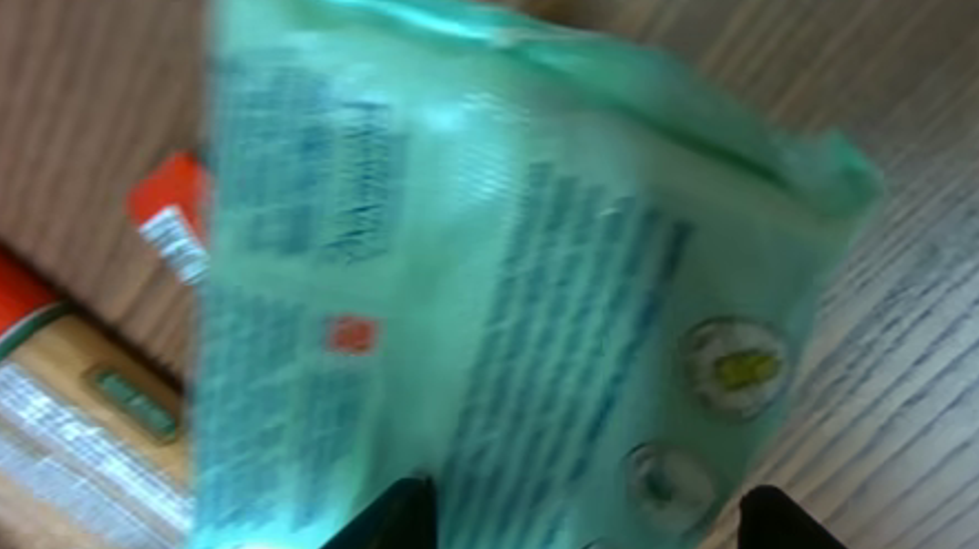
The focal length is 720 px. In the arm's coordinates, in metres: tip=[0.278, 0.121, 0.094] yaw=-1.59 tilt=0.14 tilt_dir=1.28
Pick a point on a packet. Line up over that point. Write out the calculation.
Packet: pixel (528, 237)
Spot straight below the gripper: (592, 519)
Error right in the image ≈ -0.007 m
Error up in the image ≈ 0.041 m
Image right, in the arm's axes = (cos(yaw), sin(yaw)) = (cos(-1.59), sin(-1.59)) = (-0.019, -1.000)
Image up, in the arm's axes = (-sin(yaw), cos(yaw)) = (1.000, -0.019)
Move = error right × image right + error up × image up = -0.007 × (-0.019, -1.000) + 0.041 × (1.000, -0.019) = (0.041, 0.006) m
Target = tip + move = (0.278, 0.121) + (0.041, 0.006) = (0.319, 0.127) m
Distance to move = √(0.041² + 0.006²) = 0.041 m
Lined up to begin with (within 0.02 m)? 0.041 ≥ 0.02, so no
